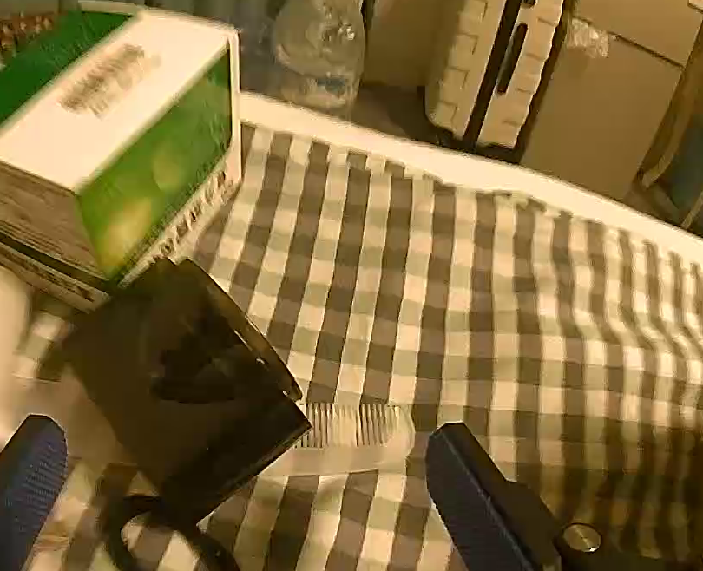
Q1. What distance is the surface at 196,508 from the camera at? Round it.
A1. 5 inches.

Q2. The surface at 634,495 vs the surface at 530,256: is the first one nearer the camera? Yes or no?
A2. Yes.

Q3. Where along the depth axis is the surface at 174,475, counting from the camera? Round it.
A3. 5 inches.

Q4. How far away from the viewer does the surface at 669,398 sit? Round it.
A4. 8 inches.

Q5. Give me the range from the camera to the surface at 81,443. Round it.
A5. 6 inches.

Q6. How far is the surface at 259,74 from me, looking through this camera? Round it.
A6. 52 inches.

